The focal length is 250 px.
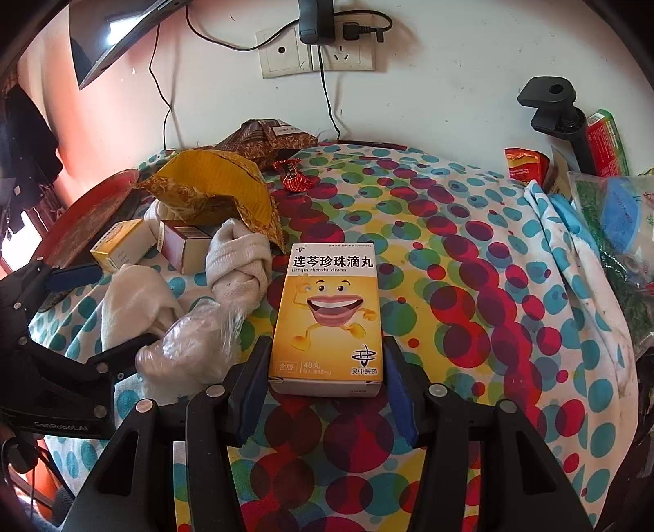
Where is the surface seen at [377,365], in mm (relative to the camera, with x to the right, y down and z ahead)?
(22, 37, 101)

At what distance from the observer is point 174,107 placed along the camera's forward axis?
36.1 cm

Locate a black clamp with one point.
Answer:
[552,107]

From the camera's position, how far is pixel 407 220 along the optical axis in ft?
0.679

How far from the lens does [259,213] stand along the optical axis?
0.577 feet

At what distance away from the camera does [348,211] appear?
0.724 feet

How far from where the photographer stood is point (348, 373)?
0.326ft

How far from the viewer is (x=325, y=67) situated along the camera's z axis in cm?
24.9

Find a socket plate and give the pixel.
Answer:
(353,60)

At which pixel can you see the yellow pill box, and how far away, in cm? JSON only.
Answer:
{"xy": [327, 315], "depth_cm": 11.9}

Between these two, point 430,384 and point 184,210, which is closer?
point 430,384

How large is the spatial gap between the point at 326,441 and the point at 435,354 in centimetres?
7.6

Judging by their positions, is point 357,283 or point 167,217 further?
point 167,217

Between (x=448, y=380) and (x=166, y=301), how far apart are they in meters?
0.171

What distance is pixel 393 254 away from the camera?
18.3 centimetres

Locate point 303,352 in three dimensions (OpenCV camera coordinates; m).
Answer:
(-0.010, 0.033, 0.107)

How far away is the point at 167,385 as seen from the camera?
0.345ft

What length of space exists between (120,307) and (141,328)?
2.3cm

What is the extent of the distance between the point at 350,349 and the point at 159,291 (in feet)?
0.398

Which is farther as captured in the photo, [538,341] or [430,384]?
[538,341]
